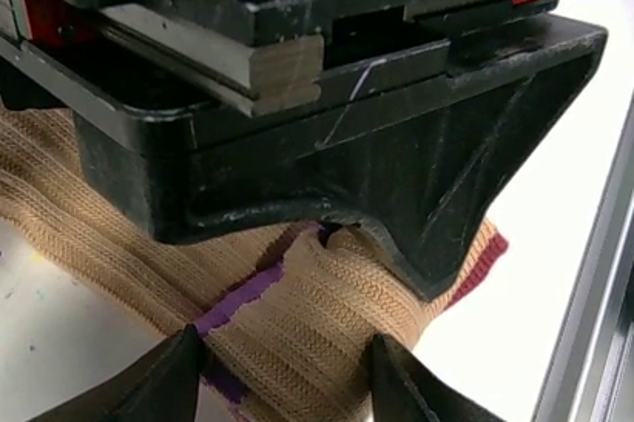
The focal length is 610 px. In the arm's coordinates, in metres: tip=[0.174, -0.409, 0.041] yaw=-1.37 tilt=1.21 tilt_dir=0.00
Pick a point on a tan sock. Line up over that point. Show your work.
Tan sock: at (293, 361)
Spot straight below the gripper: (283, 345)
Error right in the picture: about 0.000 m
Error up in the picture: about -0.005 m
Picture right, in the arm's axes = (cos(yaw), sin(yaw)) = (cos(-1.37), sin(-1.37)) = (0.199, -0.980)
Picture up, in the arm's axes = (-sin(yaw), cos(yaw)) = (0.980, 0.199)
Move = error right * picture right + error up * picture up = 0.000 * (0.199, -0.980) + (-0.005) * (0.980, 0.199) = (-0.005, -0.001) m
Target = tip + move = (0.174, -0.409) + (-0.005, -0.001) = (0.169, -0.410) m
Length of the move = sqrt((-0.005)^2 + (-0.001)^2) = 0.005 m
Lined up already (within 0.02 m)? 0.005 < 0.02, so yes
